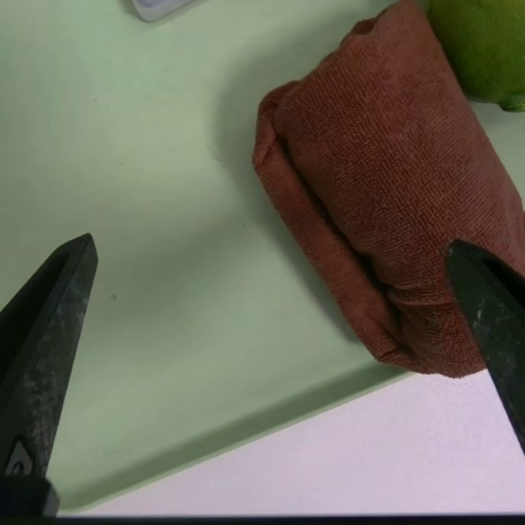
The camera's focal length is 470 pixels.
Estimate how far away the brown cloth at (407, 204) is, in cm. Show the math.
Actual span ~ 7.6 cm
Edge pixels: (313, 265), (493, 149)
Span in pixels = sqrt((493 - 313)**2 + (265 - 149)**2) = 214 px
Depth = focal length * actual span / span in pixels = 470 * 7.6 / 214 = 16.7 cm
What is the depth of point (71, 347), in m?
0.100
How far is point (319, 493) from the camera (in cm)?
23.6
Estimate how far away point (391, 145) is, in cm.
15.0
